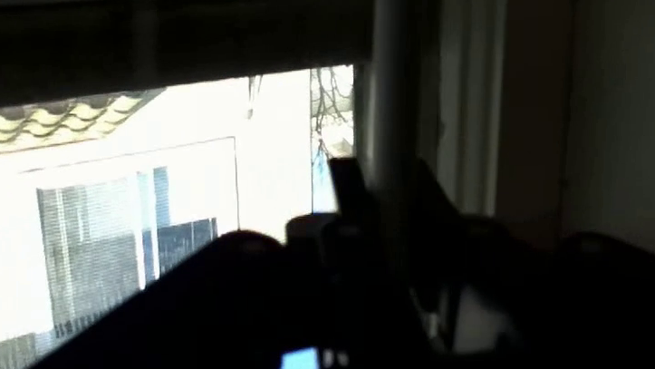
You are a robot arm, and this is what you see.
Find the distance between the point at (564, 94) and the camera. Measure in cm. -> The camera is 25.8 cm from the point at (564, 94).
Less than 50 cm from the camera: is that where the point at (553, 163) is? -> Yes
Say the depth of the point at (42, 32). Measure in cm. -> It's 16.6 cm away.
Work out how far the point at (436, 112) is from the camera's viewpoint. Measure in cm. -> Its depth is about 25.7 cm.
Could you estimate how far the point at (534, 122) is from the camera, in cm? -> It's 25.3 cm away.
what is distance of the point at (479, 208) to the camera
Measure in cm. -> 25.4 cm, roughly.
